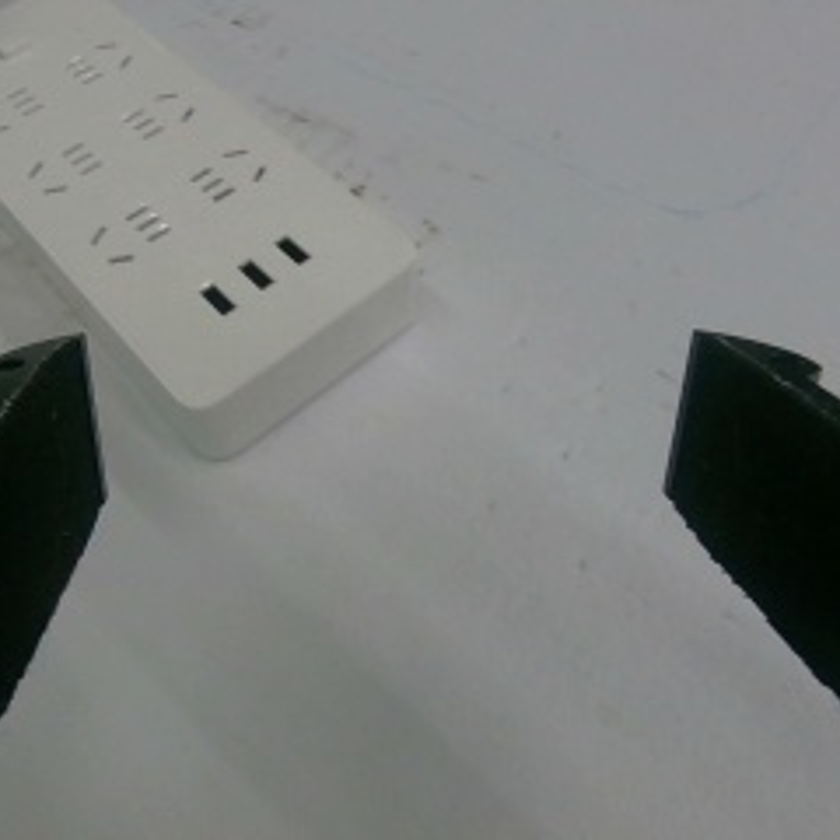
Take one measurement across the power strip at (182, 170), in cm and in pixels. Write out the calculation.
True size ≈ 8.7 cm
Edges: (51, 274), (254, 113)
Apparent size = √((254 − 51)² + (274 − 113)²) = 259 px
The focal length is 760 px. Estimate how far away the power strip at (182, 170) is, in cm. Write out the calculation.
Distance from the camera = focal length × true size / apparent size = 760 × 8.7 / 259 = 25.5 cm
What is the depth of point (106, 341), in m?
0.23
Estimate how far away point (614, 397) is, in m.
0.23
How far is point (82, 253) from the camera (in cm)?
23.2
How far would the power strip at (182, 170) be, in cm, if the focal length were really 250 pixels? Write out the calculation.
Distance from the camera = focal length × true size / apparent size = 250 × 8.7 / 259 = 8.4 cm
